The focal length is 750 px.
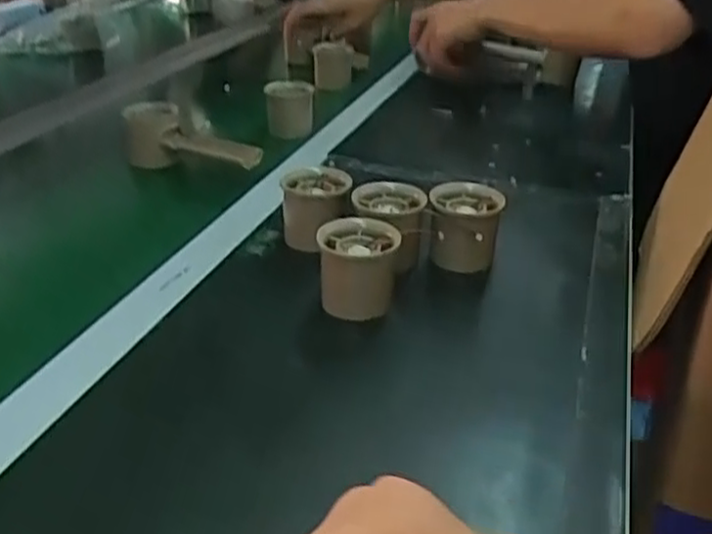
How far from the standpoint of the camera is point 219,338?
48.6 centimetres

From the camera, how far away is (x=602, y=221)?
0.665 meters

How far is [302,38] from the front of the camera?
1.142 metres

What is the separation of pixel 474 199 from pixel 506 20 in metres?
0.448

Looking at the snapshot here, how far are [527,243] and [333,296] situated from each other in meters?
0.195

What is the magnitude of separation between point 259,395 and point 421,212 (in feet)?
0.607

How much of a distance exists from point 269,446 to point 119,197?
4.658ft

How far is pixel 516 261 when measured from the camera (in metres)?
0.598

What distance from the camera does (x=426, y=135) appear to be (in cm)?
90.5

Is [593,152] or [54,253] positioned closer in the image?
[593,152]

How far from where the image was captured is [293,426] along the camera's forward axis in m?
0.449

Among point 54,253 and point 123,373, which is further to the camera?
point 54,253

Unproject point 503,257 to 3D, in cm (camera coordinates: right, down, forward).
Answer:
(11.6, -0.7, 59.2)

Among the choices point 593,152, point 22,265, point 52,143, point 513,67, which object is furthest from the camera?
point 22,265

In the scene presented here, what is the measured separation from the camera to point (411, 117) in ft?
2.977

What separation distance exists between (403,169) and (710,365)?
38.6 cm

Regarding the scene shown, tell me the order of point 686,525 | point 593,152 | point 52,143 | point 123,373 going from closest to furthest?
1. point 123,373
2. point 686,525
3. point 593,152
4. point 52,143

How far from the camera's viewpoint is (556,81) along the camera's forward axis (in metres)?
1.069

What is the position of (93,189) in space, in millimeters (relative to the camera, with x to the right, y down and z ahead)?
(-611, -181, 1749)

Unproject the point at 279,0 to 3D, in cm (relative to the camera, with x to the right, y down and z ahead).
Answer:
(-16.9, -58.7, 165.4)

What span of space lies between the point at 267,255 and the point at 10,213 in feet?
4.658

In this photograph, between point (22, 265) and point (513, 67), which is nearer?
point (513, 67)

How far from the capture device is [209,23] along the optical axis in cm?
157.0
